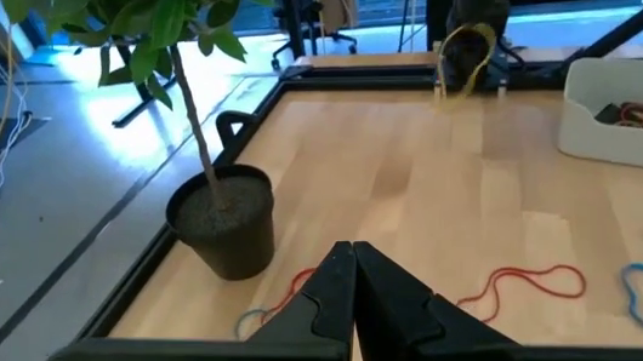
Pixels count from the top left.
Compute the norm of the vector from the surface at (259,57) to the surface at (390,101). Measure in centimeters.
270.1 centimeters
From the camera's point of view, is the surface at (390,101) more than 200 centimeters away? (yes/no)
no
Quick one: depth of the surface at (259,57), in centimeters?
321.5 centimeters
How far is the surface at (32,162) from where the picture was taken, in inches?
99.8 inches
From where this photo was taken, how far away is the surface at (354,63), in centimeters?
86.7 centimeters
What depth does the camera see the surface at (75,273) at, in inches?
66.5 inches
